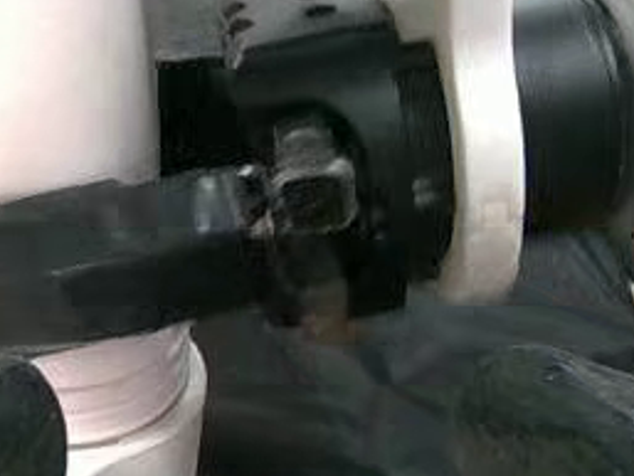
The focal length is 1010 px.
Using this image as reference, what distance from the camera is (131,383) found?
0.20 m

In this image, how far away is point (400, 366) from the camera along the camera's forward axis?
29.9 cm

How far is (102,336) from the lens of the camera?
173mm

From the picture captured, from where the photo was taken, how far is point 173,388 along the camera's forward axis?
8.52 inches

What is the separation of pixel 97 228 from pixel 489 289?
0.07 meters

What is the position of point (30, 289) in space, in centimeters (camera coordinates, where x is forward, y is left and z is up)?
(16.5, 4.8, -0.9)

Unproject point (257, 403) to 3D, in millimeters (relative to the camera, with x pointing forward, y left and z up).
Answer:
(280, 17, -46)

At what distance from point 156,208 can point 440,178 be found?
0.05 meters

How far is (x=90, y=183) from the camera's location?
0.579 ft

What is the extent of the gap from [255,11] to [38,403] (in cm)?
11.5

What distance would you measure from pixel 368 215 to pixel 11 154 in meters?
0.07

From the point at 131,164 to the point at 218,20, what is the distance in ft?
0.11

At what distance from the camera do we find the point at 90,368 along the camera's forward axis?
195 millimetres

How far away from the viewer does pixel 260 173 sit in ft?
0.57

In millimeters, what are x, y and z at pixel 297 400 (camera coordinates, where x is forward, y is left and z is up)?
(282, 6, -46)

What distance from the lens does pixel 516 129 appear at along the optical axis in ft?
0.57

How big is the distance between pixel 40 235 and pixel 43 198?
1.0cm

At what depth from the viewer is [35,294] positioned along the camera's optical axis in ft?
0.54
